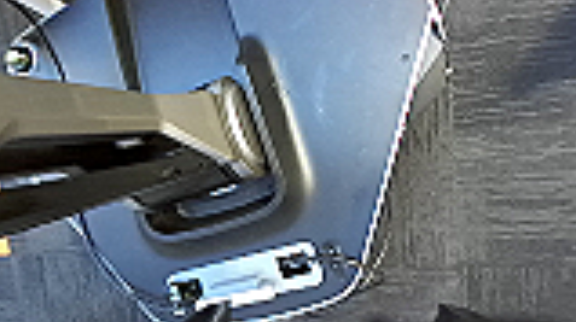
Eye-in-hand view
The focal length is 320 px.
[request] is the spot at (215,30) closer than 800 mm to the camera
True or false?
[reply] True
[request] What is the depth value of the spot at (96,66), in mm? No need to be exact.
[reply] 496
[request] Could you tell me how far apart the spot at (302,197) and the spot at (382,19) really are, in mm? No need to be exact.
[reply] 238
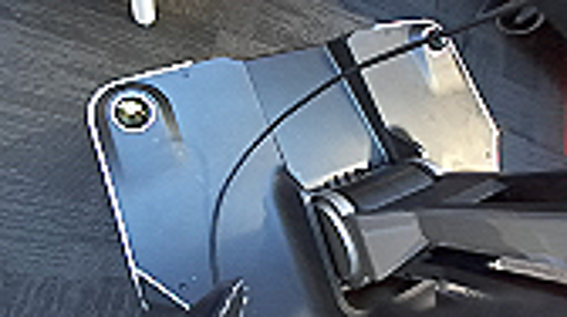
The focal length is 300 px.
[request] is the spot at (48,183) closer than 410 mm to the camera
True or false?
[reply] False
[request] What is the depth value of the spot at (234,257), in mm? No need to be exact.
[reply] 399
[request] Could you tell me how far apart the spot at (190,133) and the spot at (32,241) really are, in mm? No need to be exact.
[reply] 429
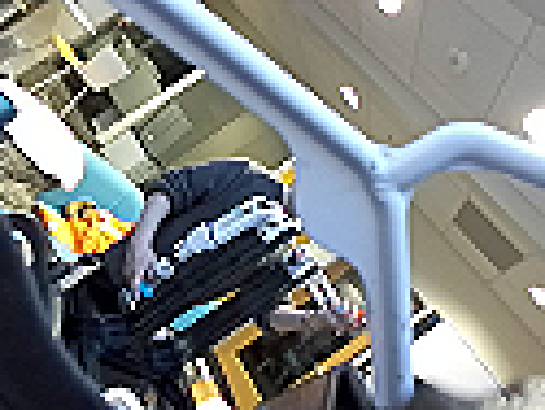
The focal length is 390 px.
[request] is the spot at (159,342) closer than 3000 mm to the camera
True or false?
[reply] True
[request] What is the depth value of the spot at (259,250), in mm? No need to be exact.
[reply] 1056
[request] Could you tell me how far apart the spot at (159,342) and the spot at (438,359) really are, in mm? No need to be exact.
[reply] 1443
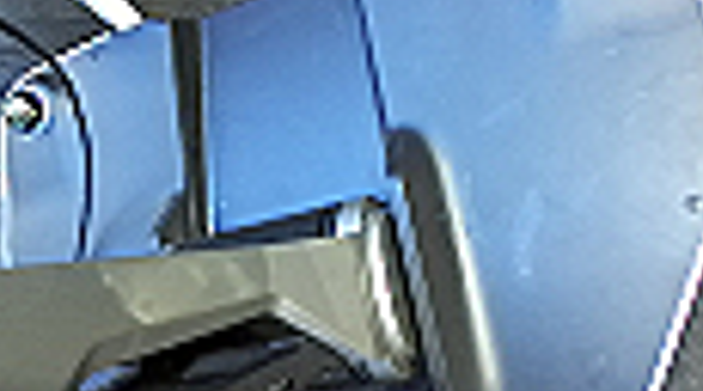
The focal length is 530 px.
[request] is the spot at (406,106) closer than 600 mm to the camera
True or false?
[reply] True
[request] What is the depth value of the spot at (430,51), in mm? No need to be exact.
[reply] 437
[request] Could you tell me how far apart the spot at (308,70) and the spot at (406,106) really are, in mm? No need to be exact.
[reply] 124
